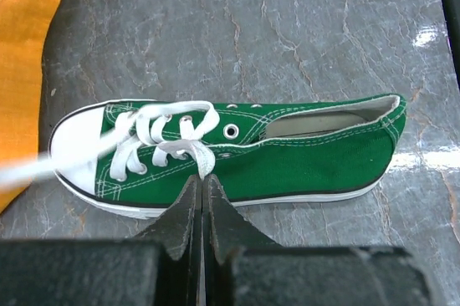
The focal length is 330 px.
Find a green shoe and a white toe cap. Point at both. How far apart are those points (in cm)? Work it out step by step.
Green shoe: pixel (311, 152), depth: about 20.4 cm
White toe cap: pixel (77, 134), depth: about 25.4 cm
Offset in the image plane: about 16.6 cm
Depth offset = 25.4 - 20.4 = 5.0 cm
Distance = sqrt(offset in the image plane^2 + depth offset^2) = sqrt(16.6^2 + 5.0^2) = 17.3 cm
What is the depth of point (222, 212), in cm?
10.0
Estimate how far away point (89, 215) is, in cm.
27.8
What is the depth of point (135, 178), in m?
0.238
